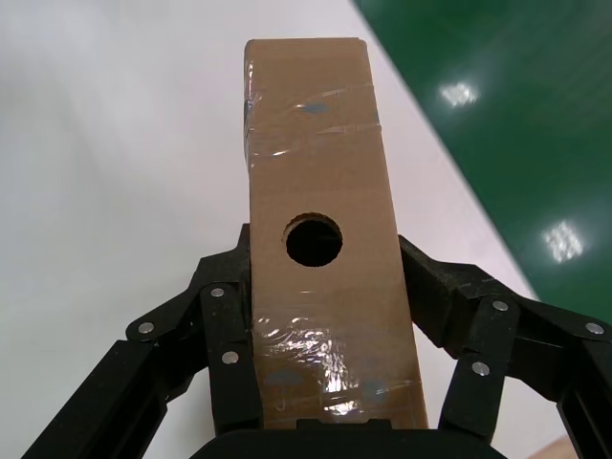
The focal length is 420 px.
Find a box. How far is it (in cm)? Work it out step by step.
Pixel: (317, 163)
Endpoints: (251, 248), (395, 225)
Apparent size = √((395 − 251)² + (248 − 225)²) = 146 px
Physical size ≈ 4.7 cm
Distance from the camera = focal length × physical size / apparent size = 420 × 4.7 / 146 = 13.5 cm
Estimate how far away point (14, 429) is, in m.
0.31
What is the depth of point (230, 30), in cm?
48.3
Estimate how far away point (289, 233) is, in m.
0.14
